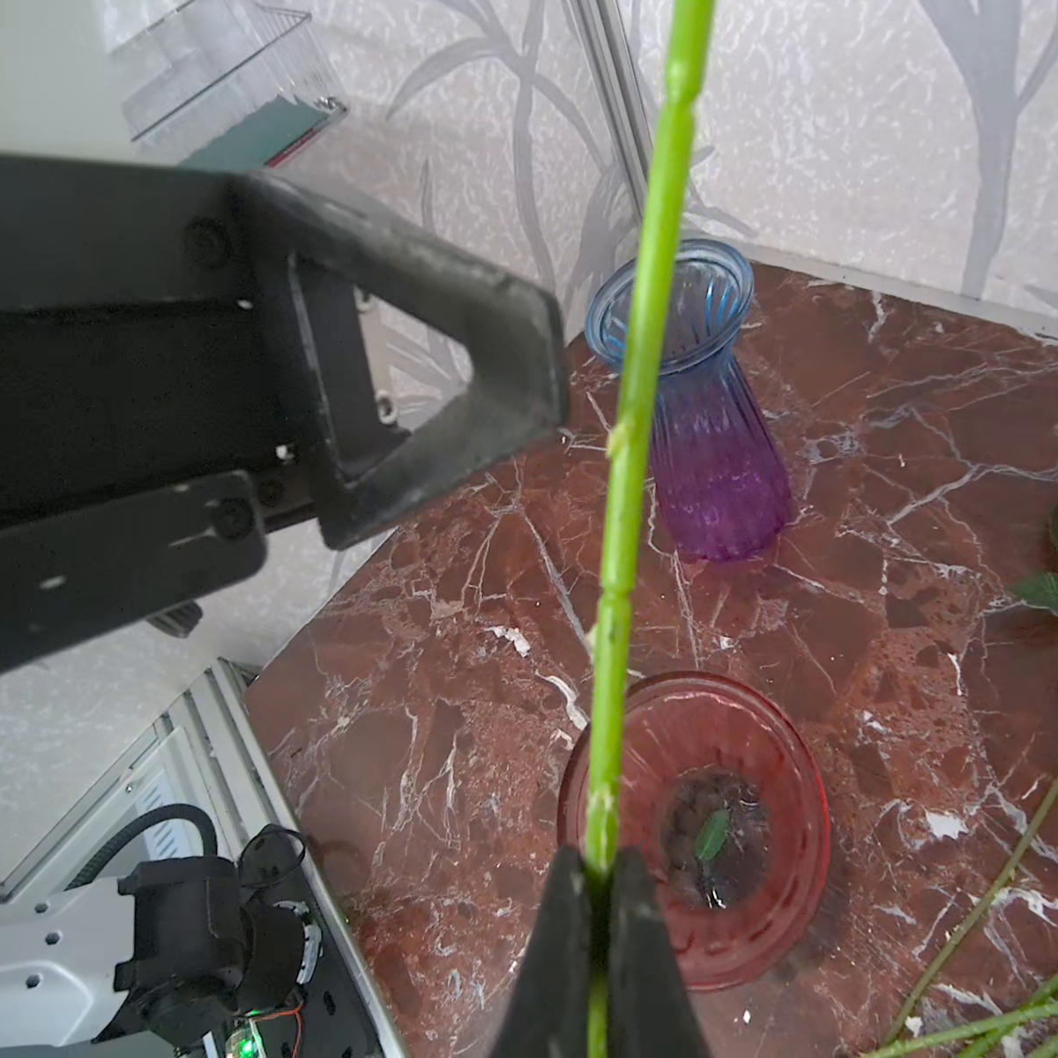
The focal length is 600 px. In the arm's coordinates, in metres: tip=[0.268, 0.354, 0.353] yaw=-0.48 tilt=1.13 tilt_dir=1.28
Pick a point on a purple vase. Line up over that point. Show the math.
Purple vase: at (720, 479)
Spot straight below the gripper: (732, 934)
Offset right in the picture: about 0.014 m, ignoring height (the point only appears left of the landing spot because of the viewpoint)
Offset up in the picture: about 0.262 m
Picture right, in the arm's axes = (cos(yaw), sin(yaw)) = (cos(-0.48), sin(-0.48)) = (0.887, -0.462)
Picture up, in the arm's axes = (-sin(yaw), cos(yaw)) = (0.462, 0.887)
Move = offset right * picture right + offset up * picture up = 0.014 * (0.887, -0.462) + 0.262 * (0.462, 0.887) = (0.133, 0.226) m
Goal = tip + move = (0.268, 0.354) + (0.133, 0.226) = (0.401, 0.580) m
Distance to move = sqrt(0.133^2 + 0.226^2) = 0.262 m
Lined up to begin with (within 0.02 m)? 0.262 >= 0.02, so no
